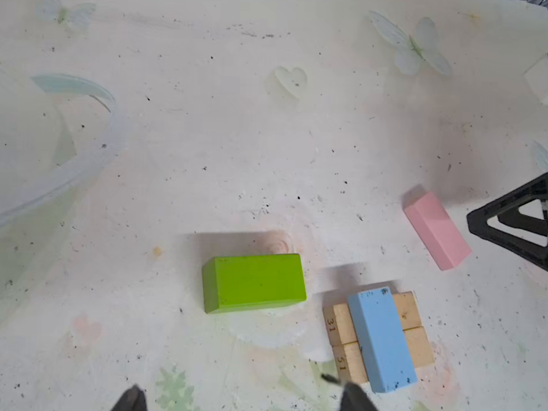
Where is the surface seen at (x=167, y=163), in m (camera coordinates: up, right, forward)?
(0.029, -0.078, 0.278)

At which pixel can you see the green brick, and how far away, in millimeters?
(253, 283), 245 millimeters

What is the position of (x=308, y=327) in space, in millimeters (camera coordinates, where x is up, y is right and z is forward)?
(-80, 23, 283)

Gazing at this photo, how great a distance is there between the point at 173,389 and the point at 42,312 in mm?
86

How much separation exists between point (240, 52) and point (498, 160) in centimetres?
30.7

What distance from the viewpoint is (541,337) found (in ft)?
1.252

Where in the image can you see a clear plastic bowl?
[62, 184]

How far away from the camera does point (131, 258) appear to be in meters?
0.246

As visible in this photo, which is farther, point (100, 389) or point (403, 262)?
point (403, 262)

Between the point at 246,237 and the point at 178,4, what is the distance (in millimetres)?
202

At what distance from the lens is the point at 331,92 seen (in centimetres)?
37.4

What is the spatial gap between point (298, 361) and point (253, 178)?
0.420 feet

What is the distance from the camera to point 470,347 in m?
0.340

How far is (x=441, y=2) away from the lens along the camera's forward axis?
516mm

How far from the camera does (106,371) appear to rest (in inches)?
8.66

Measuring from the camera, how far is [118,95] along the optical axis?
27.8 centimetres

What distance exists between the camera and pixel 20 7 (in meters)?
0.268

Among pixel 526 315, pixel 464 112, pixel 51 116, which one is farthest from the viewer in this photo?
pixel 464 112

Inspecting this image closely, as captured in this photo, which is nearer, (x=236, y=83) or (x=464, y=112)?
(x=236, y=83)
